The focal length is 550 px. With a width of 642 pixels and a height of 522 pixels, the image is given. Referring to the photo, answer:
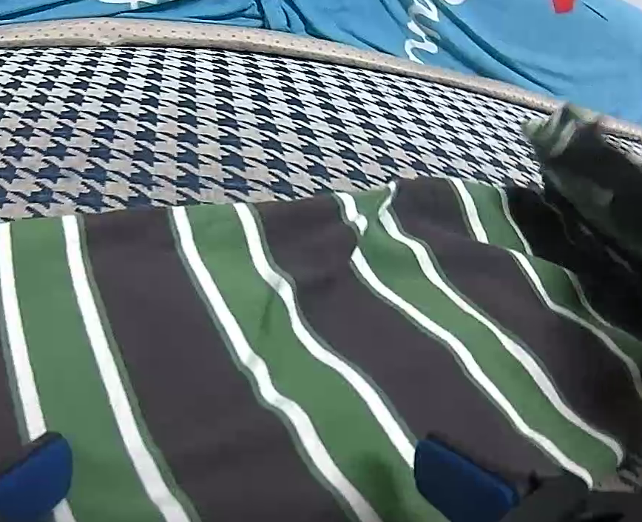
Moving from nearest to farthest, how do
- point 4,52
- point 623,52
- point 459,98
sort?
point 4,52
point 459,98
point 623,52

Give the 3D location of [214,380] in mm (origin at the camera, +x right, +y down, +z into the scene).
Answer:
(-35, 39, 178)

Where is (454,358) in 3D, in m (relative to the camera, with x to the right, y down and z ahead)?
(0.052, 0.037, 0.210)

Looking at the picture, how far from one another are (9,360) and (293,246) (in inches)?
5.00

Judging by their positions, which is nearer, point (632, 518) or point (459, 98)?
point (632, 518)

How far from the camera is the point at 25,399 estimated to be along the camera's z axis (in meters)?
0.151

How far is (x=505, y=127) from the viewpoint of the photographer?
0.463m

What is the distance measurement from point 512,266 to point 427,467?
15.9 centimetres

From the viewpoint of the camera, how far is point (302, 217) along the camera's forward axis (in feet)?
0.829

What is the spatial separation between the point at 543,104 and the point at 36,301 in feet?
1.802

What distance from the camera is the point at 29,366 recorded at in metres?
0.161

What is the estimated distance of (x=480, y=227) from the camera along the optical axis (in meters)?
0.280

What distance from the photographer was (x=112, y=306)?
191 millimetres

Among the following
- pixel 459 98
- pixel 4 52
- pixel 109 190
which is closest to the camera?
pixel 109 190

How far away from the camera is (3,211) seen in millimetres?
229

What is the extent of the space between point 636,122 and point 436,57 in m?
0.318

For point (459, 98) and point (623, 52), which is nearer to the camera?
point (459, 98)

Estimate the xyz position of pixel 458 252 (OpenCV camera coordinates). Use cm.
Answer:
(6.7, -0.5, 26.2)

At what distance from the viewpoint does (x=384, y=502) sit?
155 mm

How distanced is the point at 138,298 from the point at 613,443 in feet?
0.640

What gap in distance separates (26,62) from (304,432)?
35.1 centimetres

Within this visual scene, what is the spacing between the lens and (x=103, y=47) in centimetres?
41.3

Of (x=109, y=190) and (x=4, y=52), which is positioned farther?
(x=4, y=52)
